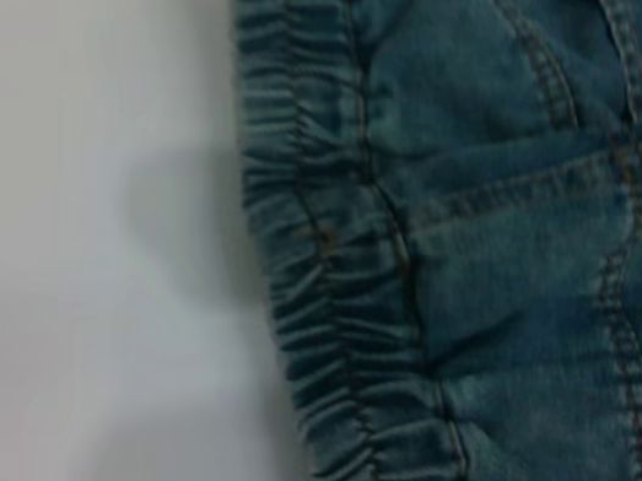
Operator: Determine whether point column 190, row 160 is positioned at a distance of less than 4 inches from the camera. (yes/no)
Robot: No.
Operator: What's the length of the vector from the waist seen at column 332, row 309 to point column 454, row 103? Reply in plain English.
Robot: ~3.5 inches
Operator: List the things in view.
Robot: A blue denim garment, a plain white surface
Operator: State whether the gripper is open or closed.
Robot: The gripper can't be seen in this photo, so there's no telling whether it is open or closed.
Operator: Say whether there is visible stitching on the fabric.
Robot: Yes, there are lines of stitching on the fabric.
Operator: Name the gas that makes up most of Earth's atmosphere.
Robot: Nitrogen
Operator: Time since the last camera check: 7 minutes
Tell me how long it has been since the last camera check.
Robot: 7 minutes
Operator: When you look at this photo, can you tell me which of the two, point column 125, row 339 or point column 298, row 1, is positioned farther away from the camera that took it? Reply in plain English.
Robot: Point column 298, row 1 is further away.
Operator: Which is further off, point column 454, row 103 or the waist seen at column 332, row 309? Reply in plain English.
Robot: I think point column 454, row 103.
